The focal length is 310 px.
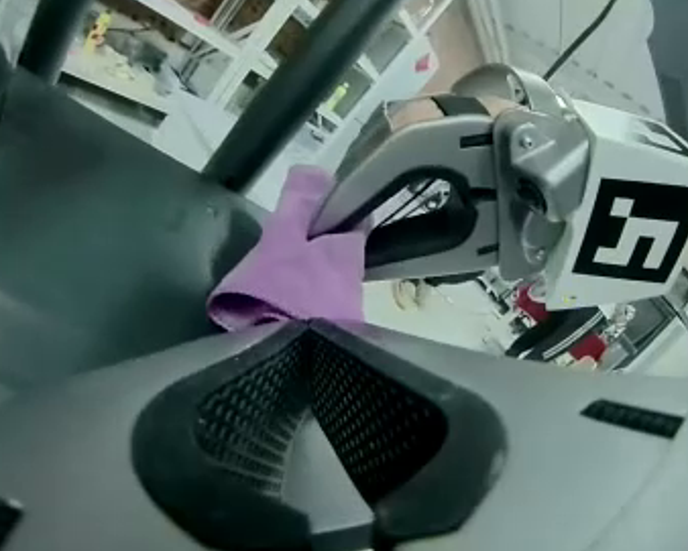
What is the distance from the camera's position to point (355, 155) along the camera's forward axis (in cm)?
15.6

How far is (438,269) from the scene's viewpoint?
0.650 feet

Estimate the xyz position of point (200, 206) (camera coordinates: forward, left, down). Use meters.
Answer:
(0.202, 0.103, -0.046)

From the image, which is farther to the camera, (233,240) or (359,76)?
(359,76)

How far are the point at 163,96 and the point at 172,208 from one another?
1537 mm

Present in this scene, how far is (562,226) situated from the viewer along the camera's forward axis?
14.8 cm

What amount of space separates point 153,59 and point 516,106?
2.006m

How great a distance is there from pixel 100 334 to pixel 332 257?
0.112m

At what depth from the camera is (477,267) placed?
195 millimetres

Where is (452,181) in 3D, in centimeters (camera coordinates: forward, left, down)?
(15.2, -5.7, -4.6)

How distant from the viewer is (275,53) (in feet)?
6.075

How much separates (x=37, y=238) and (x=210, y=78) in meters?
2.135

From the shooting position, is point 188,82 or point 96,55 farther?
point 188,82

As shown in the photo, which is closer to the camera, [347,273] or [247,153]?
[347,273]

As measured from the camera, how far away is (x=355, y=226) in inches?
6.92

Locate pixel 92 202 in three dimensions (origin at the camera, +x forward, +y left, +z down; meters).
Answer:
(0.132, 0.136, -0.031)

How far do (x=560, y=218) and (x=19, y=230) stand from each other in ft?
0.795

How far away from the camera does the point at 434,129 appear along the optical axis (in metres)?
0.130

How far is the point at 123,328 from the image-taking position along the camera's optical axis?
0.118 meters

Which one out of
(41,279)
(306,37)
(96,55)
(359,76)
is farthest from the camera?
(359,76)

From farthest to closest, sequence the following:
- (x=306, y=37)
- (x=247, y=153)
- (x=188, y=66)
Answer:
(x=188, y=66) → (x=247, y=153) → (x=306, y=37)

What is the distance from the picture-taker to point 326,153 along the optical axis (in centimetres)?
230.3

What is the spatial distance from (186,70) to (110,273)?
7.069 ft
